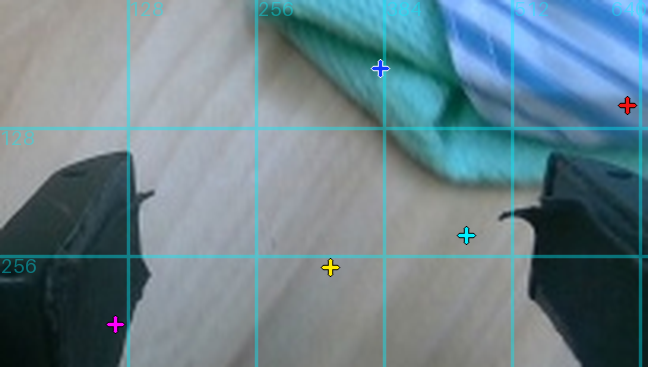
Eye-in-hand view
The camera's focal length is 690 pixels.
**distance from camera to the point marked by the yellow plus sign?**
Roughly 13.6 cm.

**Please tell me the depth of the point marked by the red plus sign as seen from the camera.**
Roughly 13.5 cm.

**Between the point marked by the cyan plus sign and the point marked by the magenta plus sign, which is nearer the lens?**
The point marked by the magenta plus sign.

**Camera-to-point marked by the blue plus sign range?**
Roughly 14.7 cm.

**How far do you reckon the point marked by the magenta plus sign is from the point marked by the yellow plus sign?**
Roughly 5.4 cm.

